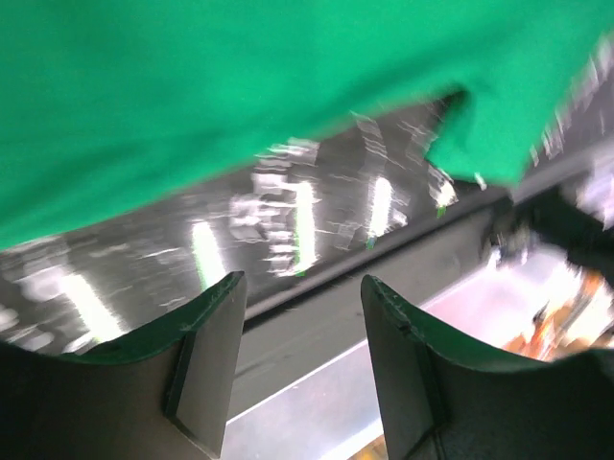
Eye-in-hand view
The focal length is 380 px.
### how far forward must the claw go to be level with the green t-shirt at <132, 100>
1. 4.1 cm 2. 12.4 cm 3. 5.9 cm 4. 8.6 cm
3. 5.9 cm

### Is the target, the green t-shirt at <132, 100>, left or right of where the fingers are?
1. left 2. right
1. left

